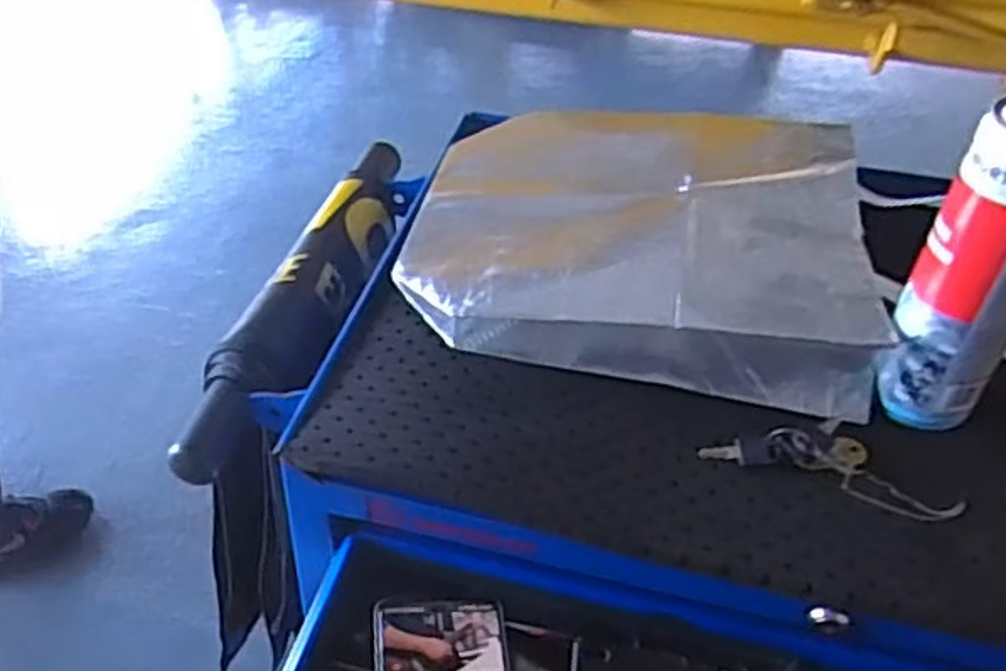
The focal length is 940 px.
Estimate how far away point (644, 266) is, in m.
0.680
